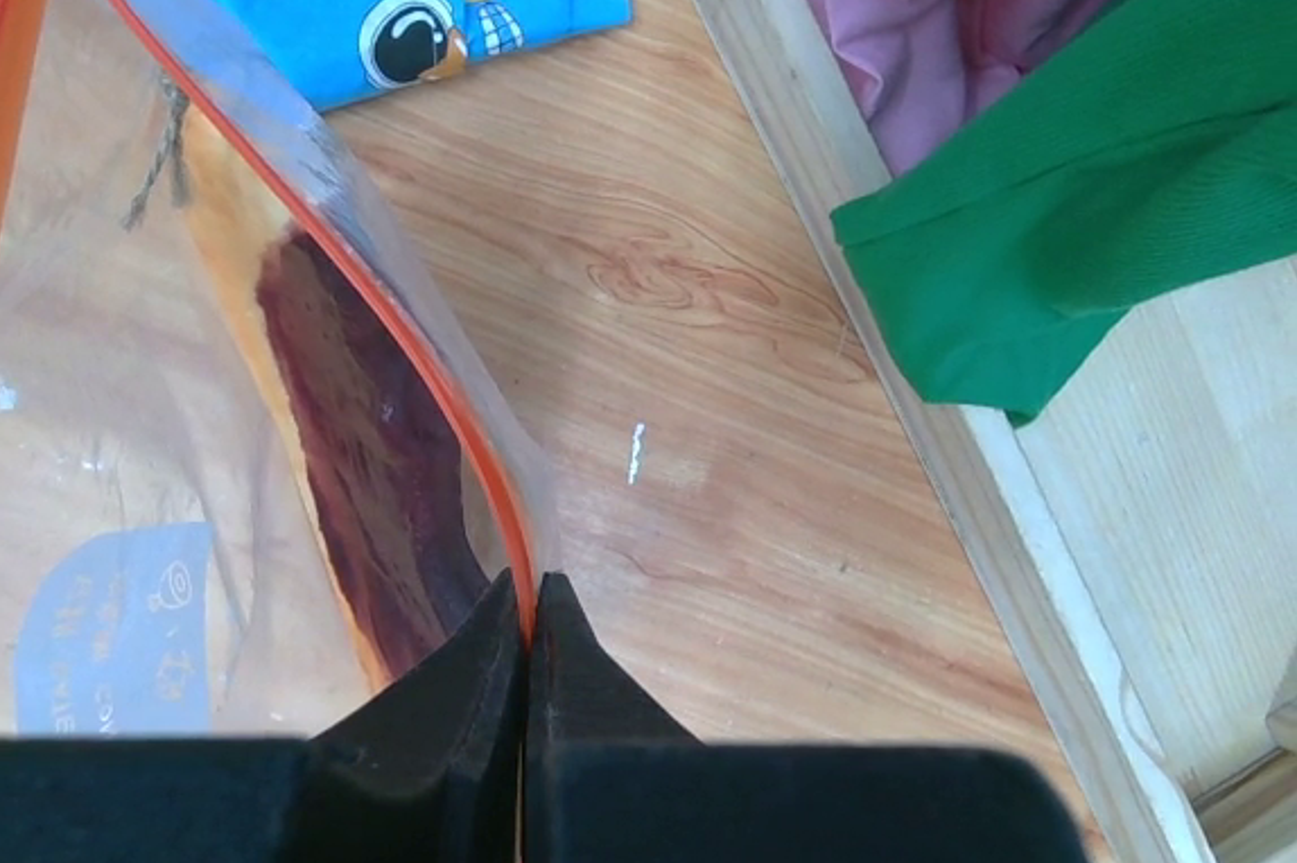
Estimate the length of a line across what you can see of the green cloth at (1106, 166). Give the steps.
Actual size ≈ 5.4 cm
Endpoints: (1041, 67), (1185, 284)
Apparent size = √((1185 - 1041)² + (284 - 67)²) = 260 px
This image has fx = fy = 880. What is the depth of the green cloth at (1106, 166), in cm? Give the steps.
Depth = focal length · actual size / apparent size = 880 · 5.4 / 260 = 18.3 cm
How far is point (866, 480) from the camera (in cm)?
39.0
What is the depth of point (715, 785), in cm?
3.3
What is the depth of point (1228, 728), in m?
0.419
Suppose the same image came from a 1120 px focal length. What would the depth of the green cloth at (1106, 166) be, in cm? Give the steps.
Depth = focal length · actual size / apparent size = 1120 · 5.4 / 260 = 23.3 cm
